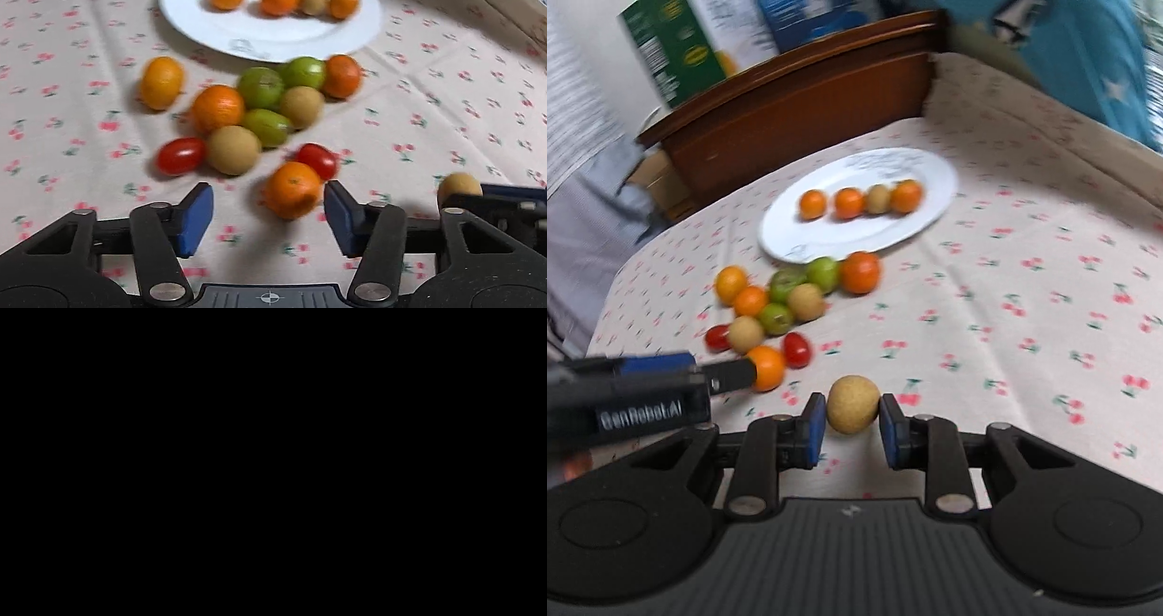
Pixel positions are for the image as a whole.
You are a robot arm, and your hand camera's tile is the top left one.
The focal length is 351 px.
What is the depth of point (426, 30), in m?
0.319
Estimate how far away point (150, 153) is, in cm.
20.4
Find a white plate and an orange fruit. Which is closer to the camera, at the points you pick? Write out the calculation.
White plate: pixel (270, 35), depth: about 28.3 cm
Orange fruit: pixel (292, 189), depth: about 17.2 cm
Compare the depths: 17.2 < 28.3
Closer: orange fruit
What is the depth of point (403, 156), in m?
0.217
